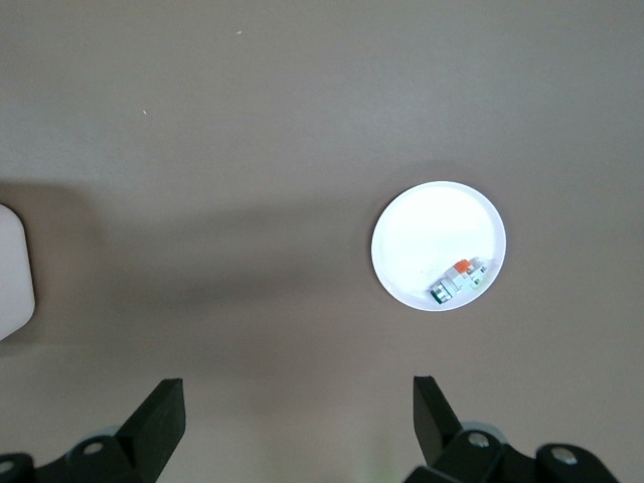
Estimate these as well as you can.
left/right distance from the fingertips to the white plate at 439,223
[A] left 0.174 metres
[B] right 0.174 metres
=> B
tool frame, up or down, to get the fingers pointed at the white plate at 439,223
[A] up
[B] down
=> A
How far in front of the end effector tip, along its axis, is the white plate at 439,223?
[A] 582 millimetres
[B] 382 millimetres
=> B
